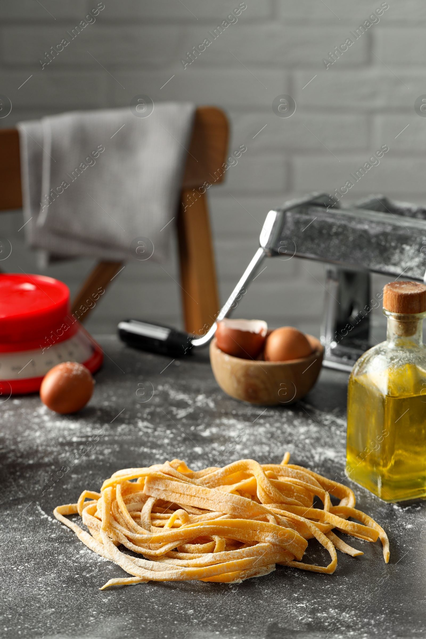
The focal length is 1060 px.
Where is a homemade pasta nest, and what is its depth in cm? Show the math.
Position in the image: (217, 521)
Opposite edges: (58, 519), (370, 519)
Apparent size = 370 - 58 = 312 px
Real size: about 25.5 cm
Depth = focal length * real size / apparent size = 1060 * 25.5 / 312 = 86.6 cm
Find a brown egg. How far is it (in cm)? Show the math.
Position in the image: (67, 387)
Opposite edges: (43, 403), (89, 371)
Apparent size = sqrt((89 - 43)^2 + (403 - 371)^2) = 56 px
Real size: about 5.6 cm
Depth = focal length * real size / apparent size = 1060 * 5.6 / 56 = 106.0 cm
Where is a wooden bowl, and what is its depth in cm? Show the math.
Position in the image: (266, 376)
Opposite edges: (214, 375), (317, 376)
Apparent size = sqrt((317 - 214)^2 + (376 - 375)^2) = 103 px
Real size: about 10.4 cm
Depth = focal length * real size / apparent size = 1060 * 10.4 / 103 = 107.0 cm
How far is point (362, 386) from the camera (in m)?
0.915
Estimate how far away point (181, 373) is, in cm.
117.2
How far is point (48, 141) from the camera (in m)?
1.390
